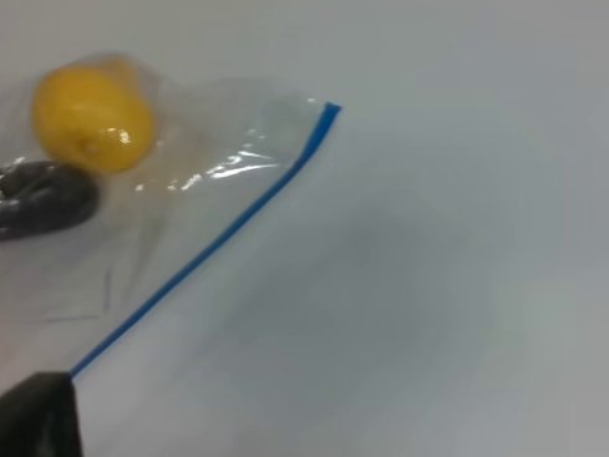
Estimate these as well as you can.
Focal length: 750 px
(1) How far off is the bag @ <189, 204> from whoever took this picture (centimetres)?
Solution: 51.9 centimetres, roughly.
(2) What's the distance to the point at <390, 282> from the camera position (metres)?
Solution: Looks like 0.461 metres.
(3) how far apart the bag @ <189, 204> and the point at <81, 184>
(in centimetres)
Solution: Straight line: 7.6 centimetres.
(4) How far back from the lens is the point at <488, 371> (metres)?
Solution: 0.414 metres, roughly.
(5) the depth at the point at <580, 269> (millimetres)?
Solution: 457 millimetres.
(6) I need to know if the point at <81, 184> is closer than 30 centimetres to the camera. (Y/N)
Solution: N
